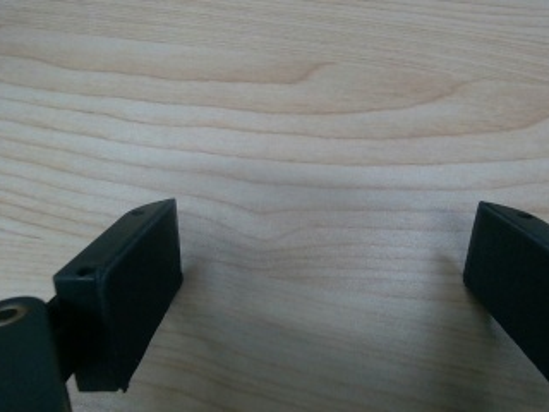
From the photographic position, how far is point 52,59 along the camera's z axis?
0.150m

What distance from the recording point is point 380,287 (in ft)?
0.343

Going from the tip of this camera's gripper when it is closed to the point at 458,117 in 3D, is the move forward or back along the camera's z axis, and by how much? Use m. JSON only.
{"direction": "forward", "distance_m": 0.019}

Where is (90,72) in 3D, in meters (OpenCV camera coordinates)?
(-0.071, -0.051, 0.146)

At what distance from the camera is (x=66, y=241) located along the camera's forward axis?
11.3cm

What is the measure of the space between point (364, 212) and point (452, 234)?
2.7cm

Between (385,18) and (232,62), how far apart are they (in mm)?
68

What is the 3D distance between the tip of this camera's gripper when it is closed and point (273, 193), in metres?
0.018

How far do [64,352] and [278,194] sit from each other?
73 millimetres

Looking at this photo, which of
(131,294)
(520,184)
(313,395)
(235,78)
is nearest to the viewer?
(131,294)

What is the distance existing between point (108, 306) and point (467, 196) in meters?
0.106

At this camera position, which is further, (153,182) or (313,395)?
(153,182)

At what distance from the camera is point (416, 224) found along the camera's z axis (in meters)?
0.113

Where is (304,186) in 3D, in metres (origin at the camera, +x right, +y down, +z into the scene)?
(0.010, -0.006, 0.120)

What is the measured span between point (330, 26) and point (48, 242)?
131 mm

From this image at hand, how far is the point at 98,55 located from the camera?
150 millimetres

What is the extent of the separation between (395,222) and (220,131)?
66 mm

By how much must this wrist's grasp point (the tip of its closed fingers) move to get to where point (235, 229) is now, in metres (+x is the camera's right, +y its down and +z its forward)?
(-0.024, 0.001, 0.002)

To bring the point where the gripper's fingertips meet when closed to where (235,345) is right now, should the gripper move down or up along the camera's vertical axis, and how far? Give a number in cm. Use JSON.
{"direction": "down", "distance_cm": 3.0}

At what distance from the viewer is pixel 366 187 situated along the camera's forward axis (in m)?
0.119

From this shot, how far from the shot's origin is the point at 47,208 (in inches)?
4.67

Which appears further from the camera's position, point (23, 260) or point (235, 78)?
point (235, 78)

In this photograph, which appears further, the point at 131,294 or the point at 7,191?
the point at 7,191

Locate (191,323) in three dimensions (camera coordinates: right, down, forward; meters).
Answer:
(-0.022, 0.032, 0.101)

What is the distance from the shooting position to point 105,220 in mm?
116

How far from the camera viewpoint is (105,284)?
6.1 cm

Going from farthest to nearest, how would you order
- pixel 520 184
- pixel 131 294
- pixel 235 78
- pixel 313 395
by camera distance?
pixel 235 78
pixel 520 184
pixel 313 395
pixel 131 294
